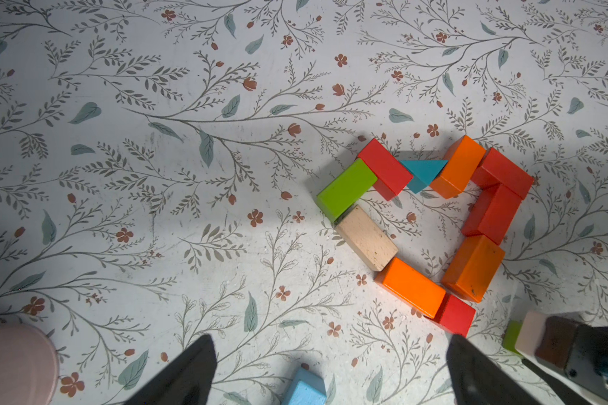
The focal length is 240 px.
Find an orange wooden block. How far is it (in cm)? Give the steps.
Location: (399, 278)
Endpoints: (384, 268), (439, 305)
Span in pixels = √((439 − 384)² + (305 − 268)²) = 66 px
Physical span ≈ 6.2 cm
Distance = focal length × physical span / span in pixels = 240 × 6.2 / 66 = 22.5 cm
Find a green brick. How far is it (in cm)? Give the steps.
Location: (345, 190)
Endpoints: (322, 211), (368, 167)
Span in pixels = √((368 − 322)² + (211 − 167)²) = 64 px
Physical span ≈ 6.3 cm
Distance = focal length × physical span / span in pixels = 240 × 6.3 / 64 = 23.6 cm
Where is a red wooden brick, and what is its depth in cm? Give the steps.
Location: (496, 171)
Endpoints: (480, 163), (527, 193)
Span in pixels = √((527 − 480)² + (193 − 163)²) = 56 px
Physical span ≈ 6.0 cm
Distance = focal length × physical span / span in pixels = 240 × 6.0 / 56 = 25.7 cm
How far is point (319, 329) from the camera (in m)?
0.240
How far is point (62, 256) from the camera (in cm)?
22.6
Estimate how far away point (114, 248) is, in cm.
23.3
